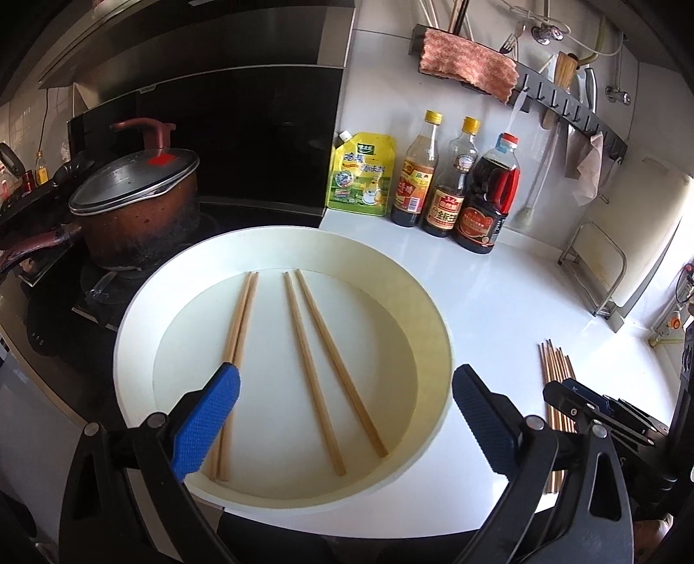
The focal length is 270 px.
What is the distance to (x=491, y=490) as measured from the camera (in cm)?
17.7

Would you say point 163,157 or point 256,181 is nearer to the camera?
point 163,157

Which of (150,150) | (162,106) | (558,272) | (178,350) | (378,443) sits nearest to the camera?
(378,443)

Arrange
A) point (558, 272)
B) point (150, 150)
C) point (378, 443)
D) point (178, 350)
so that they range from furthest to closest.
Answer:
point (558, 272), point (150, 150), point (178, 350), point (378, 443)

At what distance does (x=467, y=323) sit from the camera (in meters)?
0.351

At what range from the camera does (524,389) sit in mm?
272

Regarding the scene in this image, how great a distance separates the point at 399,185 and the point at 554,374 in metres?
0.444

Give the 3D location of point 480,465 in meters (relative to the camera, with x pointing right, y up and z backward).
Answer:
(0.134, -0.174, -0.198)

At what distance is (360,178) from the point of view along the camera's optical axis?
1.704ft

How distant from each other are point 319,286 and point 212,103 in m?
0.436

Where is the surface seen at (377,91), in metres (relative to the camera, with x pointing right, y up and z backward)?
(0.062, 0.400, -0.420)

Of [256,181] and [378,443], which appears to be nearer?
[378,443]

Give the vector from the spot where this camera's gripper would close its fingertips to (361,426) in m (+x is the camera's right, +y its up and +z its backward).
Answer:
(0.013, -0.079, -0.072)

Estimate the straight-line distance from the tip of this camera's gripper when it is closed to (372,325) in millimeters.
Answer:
161

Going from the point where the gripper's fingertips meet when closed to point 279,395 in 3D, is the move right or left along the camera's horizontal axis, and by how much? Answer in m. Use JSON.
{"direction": "left", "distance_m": 0.057}

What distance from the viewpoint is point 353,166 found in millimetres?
506

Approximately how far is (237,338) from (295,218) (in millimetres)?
316

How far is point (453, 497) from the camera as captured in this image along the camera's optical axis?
174 millimetres

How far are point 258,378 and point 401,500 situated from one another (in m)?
0.169

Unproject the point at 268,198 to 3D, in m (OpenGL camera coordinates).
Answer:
(-0.162, 0.193, -0.514)

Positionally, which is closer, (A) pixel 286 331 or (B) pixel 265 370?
(B) pixel 265 370

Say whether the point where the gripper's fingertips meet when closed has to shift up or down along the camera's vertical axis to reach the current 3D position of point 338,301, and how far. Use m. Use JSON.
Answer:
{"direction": "up", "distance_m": 0.023}

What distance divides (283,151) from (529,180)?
1.831 feet

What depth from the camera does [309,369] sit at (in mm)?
234

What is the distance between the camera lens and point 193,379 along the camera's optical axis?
0.204m

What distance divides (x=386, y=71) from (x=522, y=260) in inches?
20.59

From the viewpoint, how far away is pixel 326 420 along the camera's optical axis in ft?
0.653
